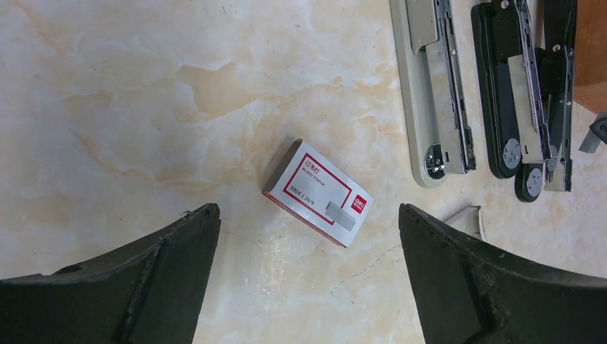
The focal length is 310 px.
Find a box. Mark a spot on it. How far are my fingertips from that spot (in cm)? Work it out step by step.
Where the fingertips would meet: at (308, 212), depth ≈ 14.9 cm
Box: at (308, 188), depth ≈ 18.5 cm
Forward = object depth - fingertip depth = 18.5 - 14.9 = 3.6 cm
Right of the fingertips ≈ 0.0 cm
Down from the fingertips ≈ -1.0 cm
Distance = sqrt(forward^2 + right^2 + down^2) = sqrt(3.6^2 + 0.0^2 + (-1.0)^2) = 3.7 cm
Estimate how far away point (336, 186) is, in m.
0.195
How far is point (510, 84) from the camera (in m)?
0.272
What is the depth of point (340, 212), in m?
0.198
